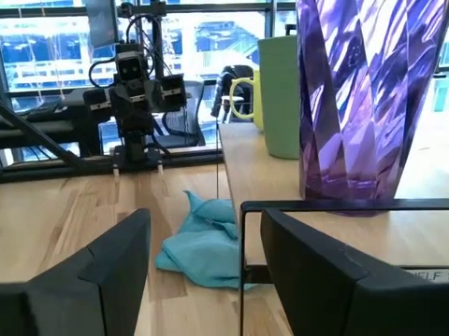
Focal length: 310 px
Question: Please estimate the fingertips' distance from the purple tumbler at (363,93). I need it in inches.
Answer: 5.1 inches

